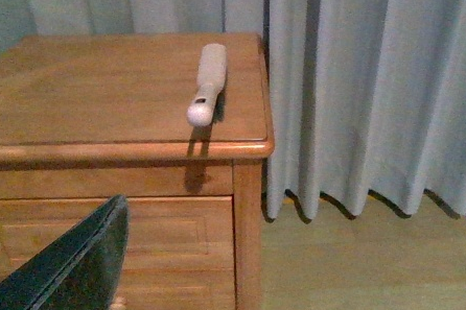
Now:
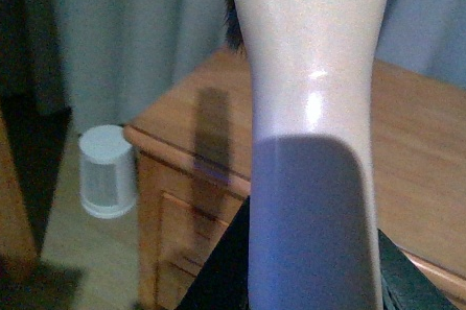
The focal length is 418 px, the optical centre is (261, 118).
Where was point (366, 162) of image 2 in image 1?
moved
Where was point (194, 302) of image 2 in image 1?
on the gripper
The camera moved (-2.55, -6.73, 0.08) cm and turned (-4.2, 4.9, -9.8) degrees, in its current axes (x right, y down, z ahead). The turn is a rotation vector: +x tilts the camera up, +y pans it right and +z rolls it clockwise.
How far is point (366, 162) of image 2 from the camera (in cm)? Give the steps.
In image 1: it moved, so can't triangulate
Depth by eye ≈ 7.6 cm
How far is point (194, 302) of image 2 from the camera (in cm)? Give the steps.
In image 1: it moves with the camera, so can't triangulate
Depth by eye ≈ 6.7 cm
